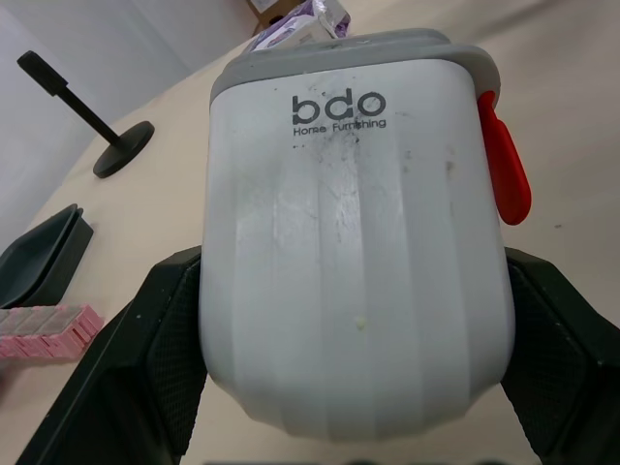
1. Do you know how wide the white ribbed plastic soap case is in centimeters?
5.9 centimetres.
2. The white ribbed plastic soap case: how long in centimeters?
8.2 centimetres.
